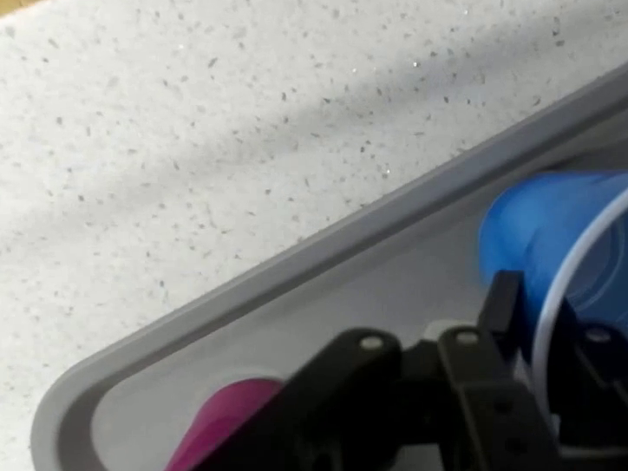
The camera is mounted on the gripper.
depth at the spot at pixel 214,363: 11.5 in
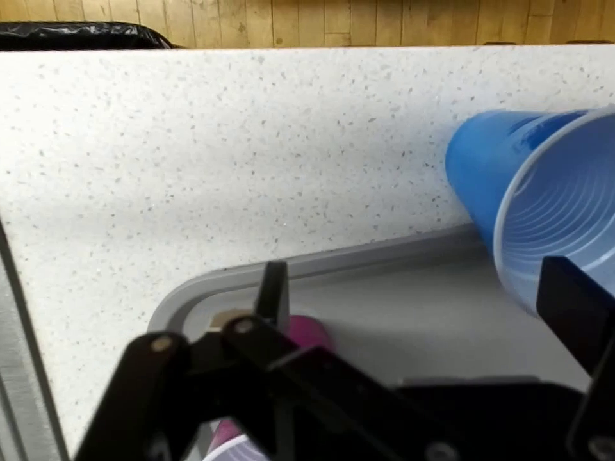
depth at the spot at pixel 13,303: 12.4 in
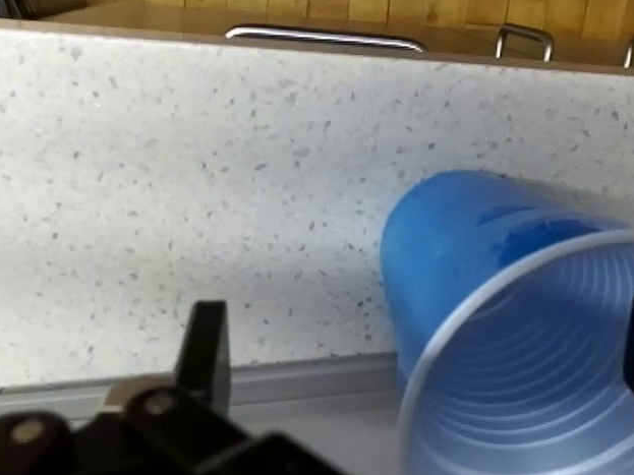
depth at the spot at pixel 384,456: 12.0 in
